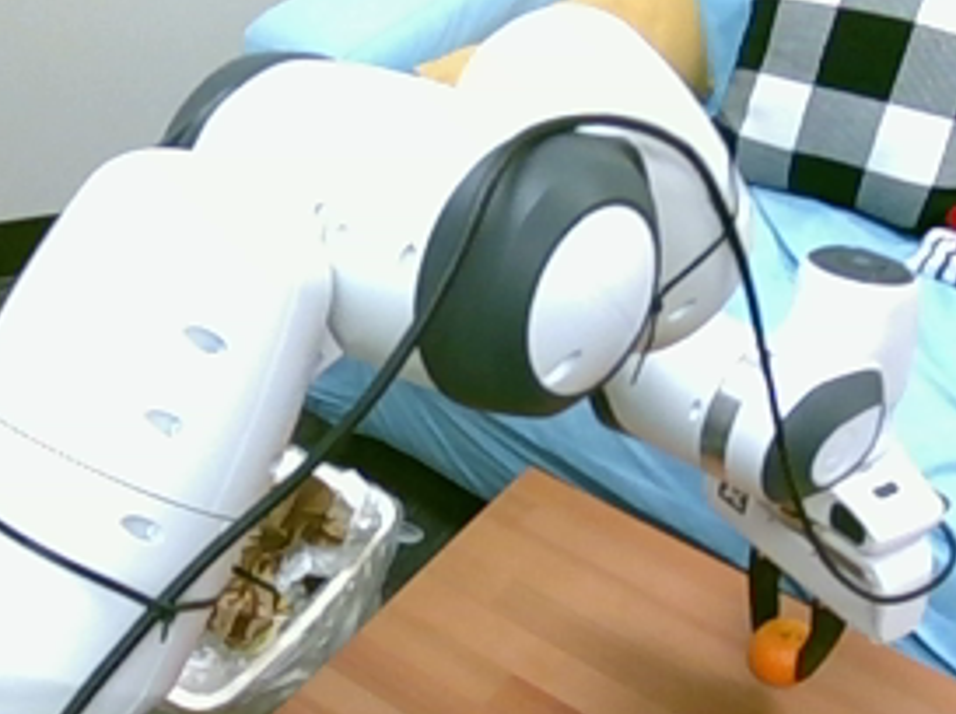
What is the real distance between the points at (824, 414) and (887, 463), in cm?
14.0
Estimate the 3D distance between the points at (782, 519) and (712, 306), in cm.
39.0
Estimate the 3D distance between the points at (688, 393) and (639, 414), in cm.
4.0
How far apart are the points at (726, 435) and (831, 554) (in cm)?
18.1
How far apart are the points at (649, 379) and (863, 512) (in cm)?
17.2
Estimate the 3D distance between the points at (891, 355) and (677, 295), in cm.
29.5
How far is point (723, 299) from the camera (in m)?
0.653
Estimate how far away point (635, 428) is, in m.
0.896
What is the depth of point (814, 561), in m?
0.990
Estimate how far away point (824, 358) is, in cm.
83.0
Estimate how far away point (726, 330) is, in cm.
86.3
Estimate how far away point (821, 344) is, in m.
0.834
